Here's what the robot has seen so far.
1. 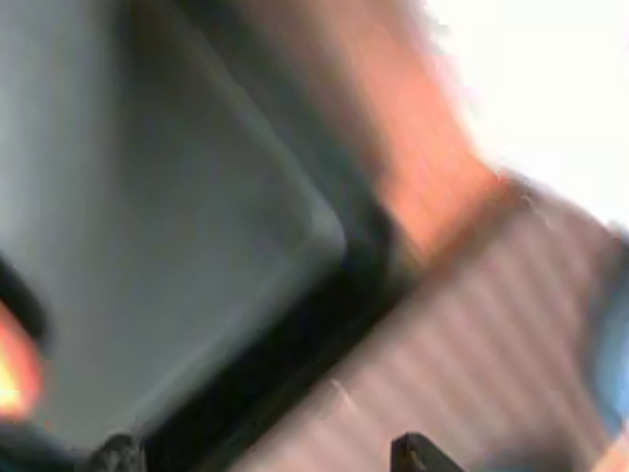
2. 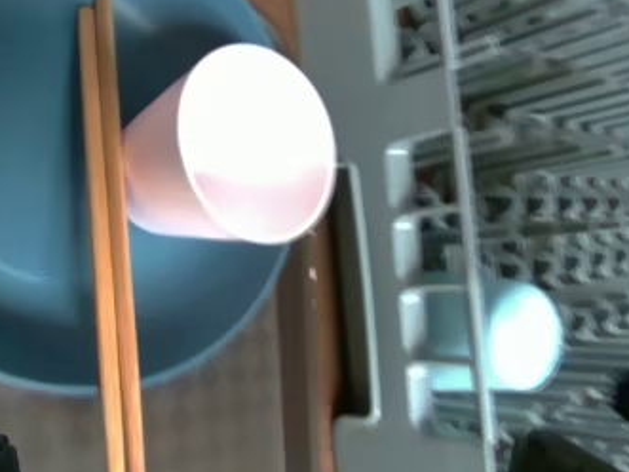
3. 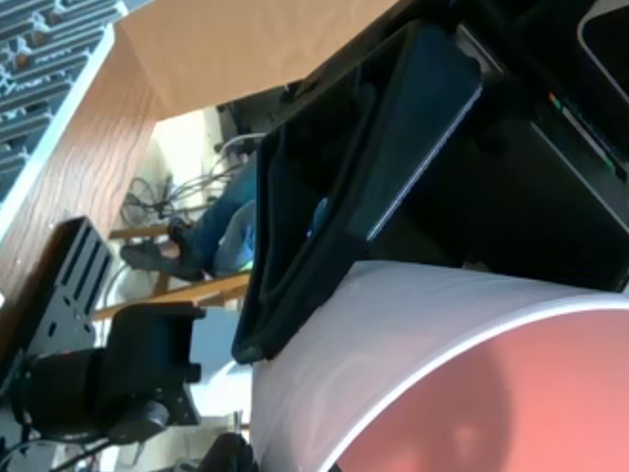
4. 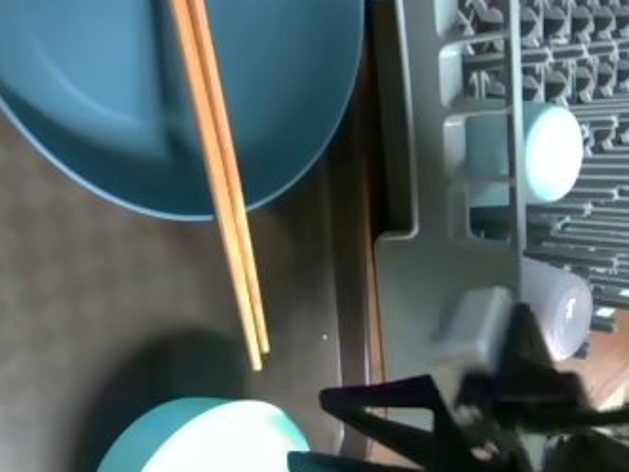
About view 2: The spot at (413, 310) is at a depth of thirty-four centimetres.
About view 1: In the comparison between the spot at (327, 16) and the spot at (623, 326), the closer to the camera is the spot at (327, 16).
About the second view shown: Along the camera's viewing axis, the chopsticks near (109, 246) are twenty-four centimetres out.
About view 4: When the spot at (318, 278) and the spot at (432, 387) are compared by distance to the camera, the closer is the spot at (432, 387).
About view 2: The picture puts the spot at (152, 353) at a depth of twenty-five centimetres.
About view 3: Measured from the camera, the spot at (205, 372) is thirty-nine centimetres away.
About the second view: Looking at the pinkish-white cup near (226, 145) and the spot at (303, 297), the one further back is the spot at (303, 297).
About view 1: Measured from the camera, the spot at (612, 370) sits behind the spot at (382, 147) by eleven centimetres.
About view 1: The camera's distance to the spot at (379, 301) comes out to twenty-nine centimetres.
